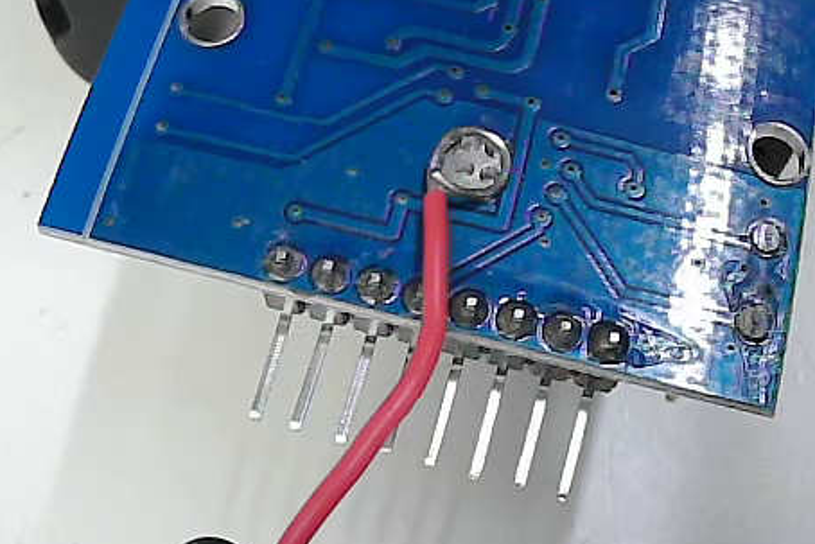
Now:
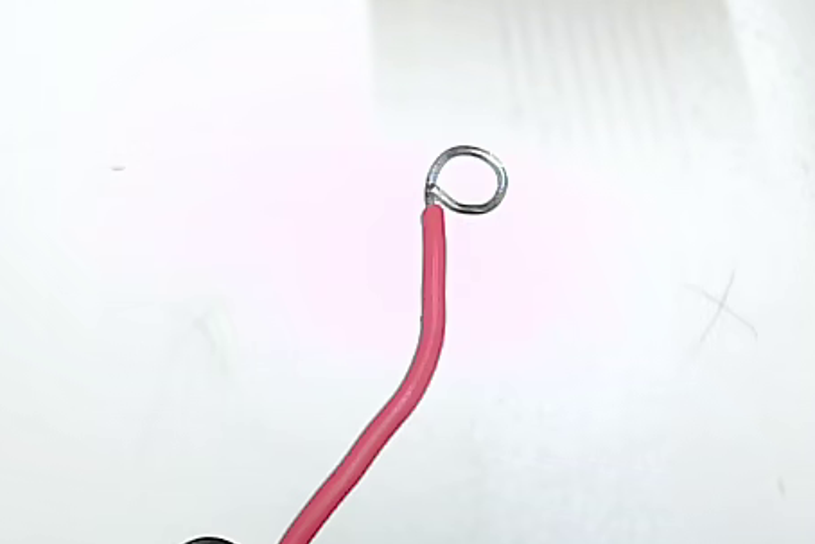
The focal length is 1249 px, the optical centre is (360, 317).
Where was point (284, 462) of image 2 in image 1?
out of view
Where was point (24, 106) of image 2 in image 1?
out of view
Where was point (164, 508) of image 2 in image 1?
out of view
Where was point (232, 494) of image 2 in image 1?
out of view
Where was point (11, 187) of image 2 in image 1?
out of view
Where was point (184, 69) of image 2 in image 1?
out of view
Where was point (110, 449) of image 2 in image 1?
out of view
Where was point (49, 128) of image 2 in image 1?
out of view
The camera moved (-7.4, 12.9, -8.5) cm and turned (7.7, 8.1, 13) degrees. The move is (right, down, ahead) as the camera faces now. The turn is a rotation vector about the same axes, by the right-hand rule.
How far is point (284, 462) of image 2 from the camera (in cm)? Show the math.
Same point in image 1: out of view, so can't triangulate
Depth ~ 24.1 cm
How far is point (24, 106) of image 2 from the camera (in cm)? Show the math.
Same point in image 1: out of view, so can't triangulate
Depth ~ 27.9 cm
